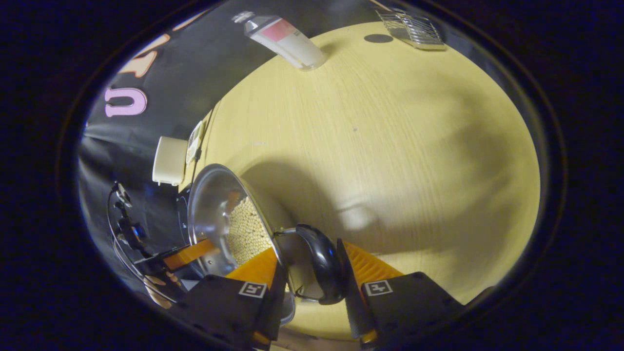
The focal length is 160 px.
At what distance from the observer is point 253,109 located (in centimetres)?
28.9

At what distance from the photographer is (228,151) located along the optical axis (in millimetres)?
318

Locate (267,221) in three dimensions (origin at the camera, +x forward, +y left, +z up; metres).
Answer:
(0.113, 0.035, -0.037)

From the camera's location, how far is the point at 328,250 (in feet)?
0.32

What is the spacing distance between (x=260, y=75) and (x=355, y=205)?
0.42 metres

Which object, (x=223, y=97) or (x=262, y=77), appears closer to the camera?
(x=262, y=77)

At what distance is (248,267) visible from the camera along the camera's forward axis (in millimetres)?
89

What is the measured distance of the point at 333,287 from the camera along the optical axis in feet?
0.27

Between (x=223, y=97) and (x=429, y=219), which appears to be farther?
(x=223, y=97)

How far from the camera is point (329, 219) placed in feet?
0.56

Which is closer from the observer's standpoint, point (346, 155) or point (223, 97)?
point (346, 155)

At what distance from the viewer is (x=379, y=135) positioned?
0.507ft

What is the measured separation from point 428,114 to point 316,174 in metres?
0.16

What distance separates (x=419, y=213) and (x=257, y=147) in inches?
10.26

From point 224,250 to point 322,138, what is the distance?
0.29 m

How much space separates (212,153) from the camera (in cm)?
37.1

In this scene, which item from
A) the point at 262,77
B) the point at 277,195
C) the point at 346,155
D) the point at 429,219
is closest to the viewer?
the point at 429,219

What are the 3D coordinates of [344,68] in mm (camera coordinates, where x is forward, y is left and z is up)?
(187, -51, 204)

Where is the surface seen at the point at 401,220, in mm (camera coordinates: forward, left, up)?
(131, -88, -46)

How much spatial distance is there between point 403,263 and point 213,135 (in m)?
0.55

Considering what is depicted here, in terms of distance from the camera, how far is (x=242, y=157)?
0.28 metres

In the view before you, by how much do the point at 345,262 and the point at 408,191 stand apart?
0.10m

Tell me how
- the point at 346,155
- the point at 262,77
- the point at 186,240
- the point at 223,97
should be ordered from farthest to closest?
the point at 223,97, the point at 186,240, the point at 262,77, the point at 346,155
